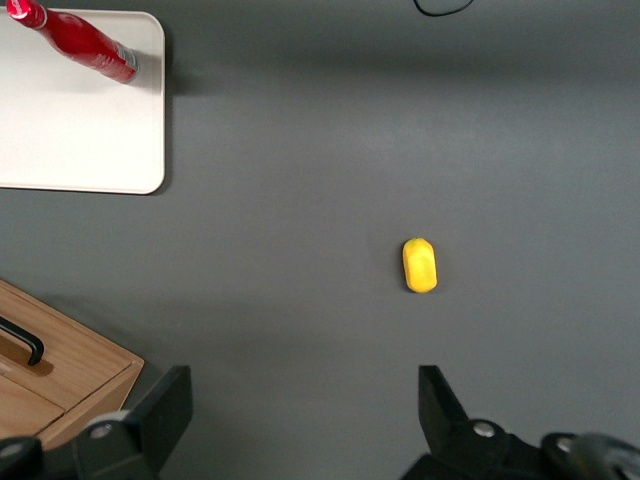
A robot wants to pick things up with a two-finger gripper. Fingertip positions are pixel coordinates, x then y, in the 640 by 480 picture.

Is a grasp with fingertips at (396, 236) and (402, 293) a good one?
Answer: No

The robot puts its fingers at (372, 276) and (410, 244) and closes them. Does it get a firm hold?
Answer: No

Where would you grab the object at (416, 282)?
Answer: [[396, 266], [437, 261]]

